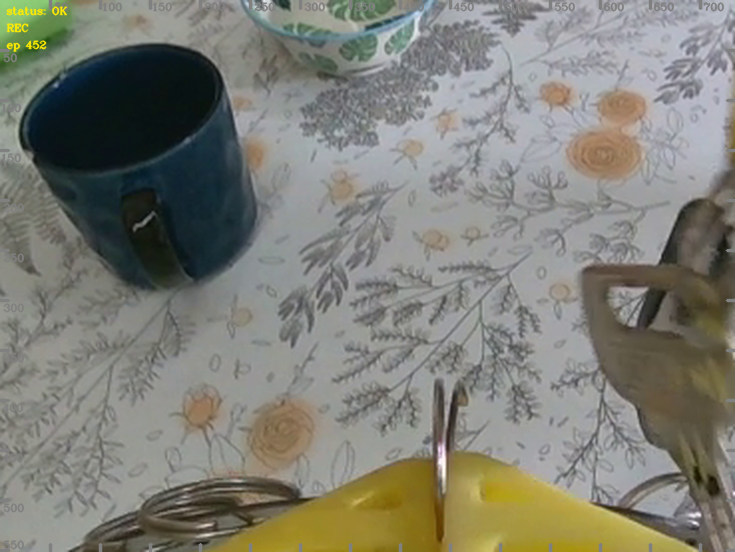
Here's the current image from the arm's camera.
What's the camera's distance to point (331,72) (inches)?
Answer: About 17.8 inches.
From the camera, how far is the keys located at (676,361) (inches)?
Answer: About 3.9 inches.
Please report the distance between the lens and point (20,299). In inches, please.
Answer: About 15.6 inches.
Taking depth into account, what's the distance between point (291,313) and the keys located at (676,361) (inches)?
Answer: About 11.0 inches.
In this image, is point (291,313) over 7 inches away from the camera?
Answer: Yes.
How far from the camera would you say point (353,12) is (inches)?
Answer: About 19.6 inches.
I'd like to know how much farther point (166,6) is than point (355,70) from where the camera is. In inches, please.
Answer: About 4.0 inches.
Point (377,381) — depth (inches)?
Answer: About 13.4 inches.
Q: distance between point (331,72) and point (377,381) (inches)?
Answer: About 7.9 inches.
